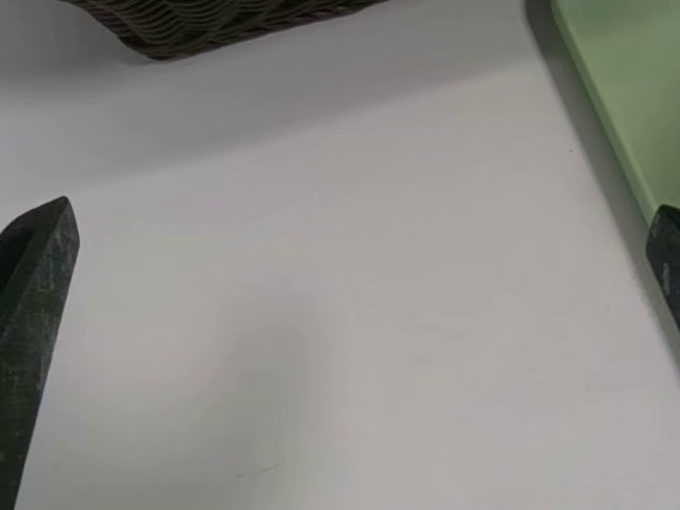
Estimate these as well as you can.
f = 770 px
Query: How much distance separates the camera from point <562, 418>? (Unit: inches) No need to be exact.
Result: 10
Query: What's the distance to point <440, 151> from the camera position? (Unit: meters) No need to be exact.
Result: 0.30
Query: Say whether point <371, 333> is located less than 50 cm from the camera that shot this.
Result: yes
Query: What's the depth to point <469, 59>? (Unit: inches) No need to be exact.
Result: 12
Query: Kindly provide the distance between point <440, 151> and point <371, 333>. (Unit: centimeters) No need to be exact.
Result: 8
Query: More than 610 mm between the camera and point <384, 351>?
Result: no
